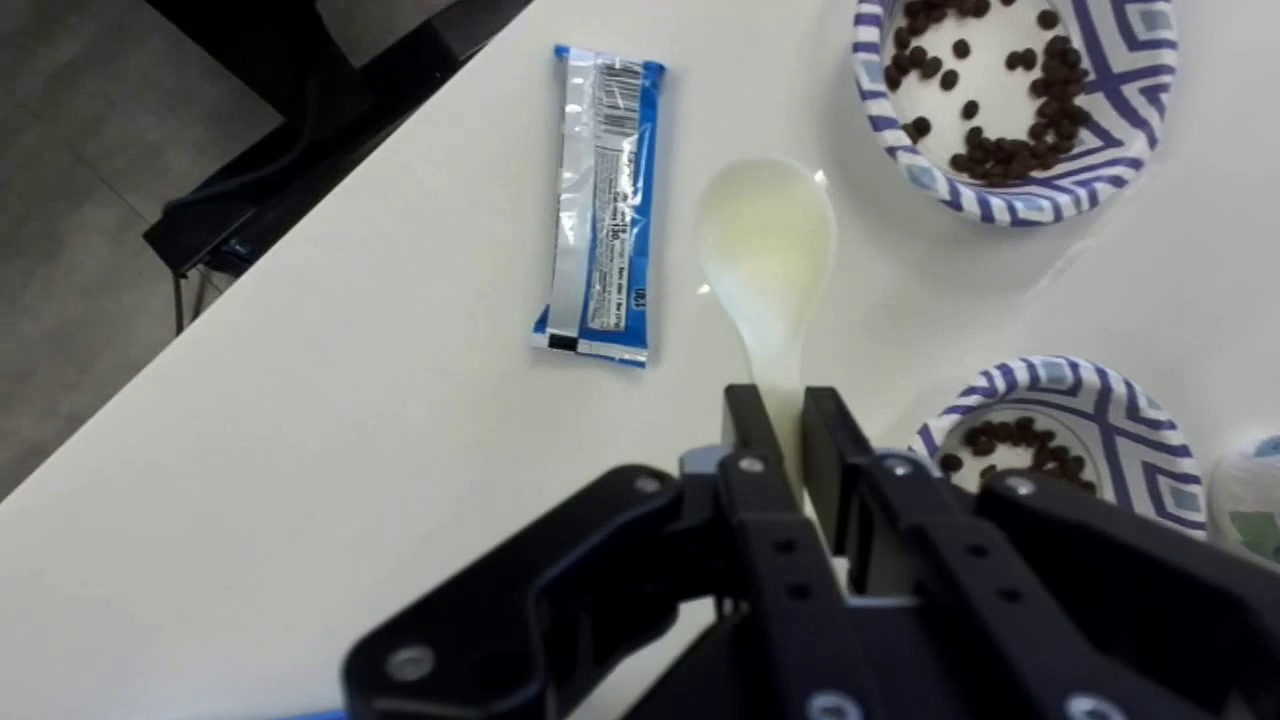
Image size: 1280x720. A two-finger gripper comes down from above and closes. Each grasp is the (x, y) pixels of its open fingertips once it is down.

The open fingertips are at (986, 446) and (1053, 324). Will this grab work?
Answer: Yes

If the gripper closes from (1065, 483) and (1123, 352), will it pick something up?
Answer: Yes

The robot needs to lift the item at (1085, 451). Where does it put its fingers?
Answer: [[1004, 449], [1052, 321]]

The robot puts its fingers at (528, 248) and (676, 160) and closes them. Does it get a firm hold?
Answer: Yes

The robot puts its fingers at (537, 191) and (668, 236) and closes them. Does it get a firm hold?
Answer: Yes

